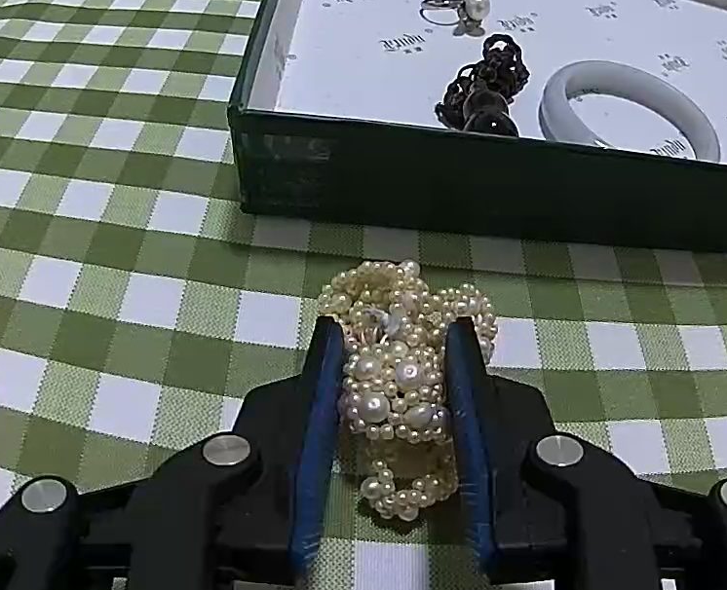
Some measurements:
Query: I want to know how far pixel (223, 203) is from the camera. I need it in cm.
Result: 16.1 centimeters
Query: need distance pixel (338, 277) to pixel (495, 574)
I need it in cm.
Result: 8.3 centimeters
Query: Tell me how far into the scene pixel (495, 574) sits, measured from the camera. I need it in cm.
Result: 7.0 centimeters
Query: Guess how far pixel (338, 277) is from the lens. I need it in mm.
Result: 139 millimeters
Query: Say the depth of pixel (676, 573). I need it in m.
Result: 0.068 meters
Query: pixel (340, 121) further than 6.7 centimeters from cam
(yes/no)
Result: yes
